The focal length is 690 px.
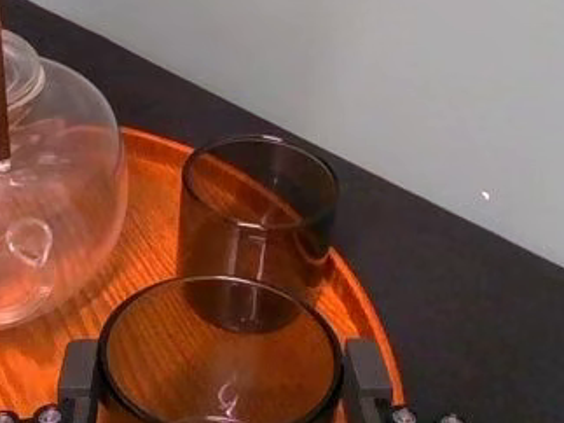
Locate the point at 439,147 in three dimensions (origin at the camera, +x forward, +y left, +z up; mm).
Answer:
(394, -86, 36)

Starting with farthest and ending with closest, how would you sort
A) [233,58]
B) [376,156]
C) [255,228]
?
[233,58] → [376,156] → [255,228]

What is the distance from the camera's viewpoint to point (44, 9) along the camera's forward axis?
563mm

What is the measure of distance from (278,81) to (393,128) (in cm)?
8.5

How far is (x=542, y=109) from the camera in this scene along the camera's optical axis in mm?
349

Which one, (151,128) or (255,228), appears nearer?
(255,228)

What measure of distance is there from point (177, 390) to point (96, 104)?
0.463 feet

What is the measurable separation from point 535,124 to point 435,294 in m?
0.100

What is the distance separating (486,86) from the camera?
36.2cm

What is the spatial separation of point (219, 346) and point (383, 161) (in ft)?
0.776

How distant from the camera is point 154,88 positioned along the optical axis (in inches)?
18.44

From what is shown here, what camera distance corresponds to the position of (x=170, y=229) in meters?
0.342

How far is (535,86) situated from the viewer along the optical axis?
0.347 metres

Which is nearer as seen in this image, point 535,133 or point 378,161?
point 535,133

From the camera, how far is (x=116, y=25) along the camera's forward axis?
0.527m

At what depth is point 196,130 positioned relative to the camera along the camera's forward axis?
1.417ft

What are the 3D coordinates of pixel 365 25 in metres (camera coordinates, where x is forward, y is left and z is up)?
(0.390, -0.047, 0.105)

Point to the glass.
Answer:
[220, 373]
